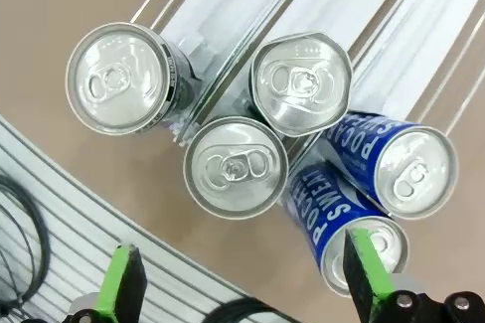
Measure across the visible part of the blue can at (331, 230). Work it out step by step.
True size ≈ 4.2 cm
Edges: (309, 242), (374, 208)
Apparent size = √((374 − 309)² + (242 − 208)²) = 73 px
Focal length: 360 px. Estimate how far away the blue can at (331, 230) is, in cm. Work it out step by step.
Depth = focal length × true size ÷ apparent size = 360 × 4.2 ÷ 73 = 20.7 cm
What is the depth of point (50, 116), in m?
0.291
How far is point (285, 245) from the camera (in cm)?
33.1
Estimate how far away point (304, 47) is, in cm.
16.8
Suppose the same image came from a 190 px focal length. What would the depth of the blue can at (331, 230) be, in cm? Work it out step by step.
Depth = focal length × true size ÷ apparent size = 190 × 4.2 ÷ 73 = 10.9 cm
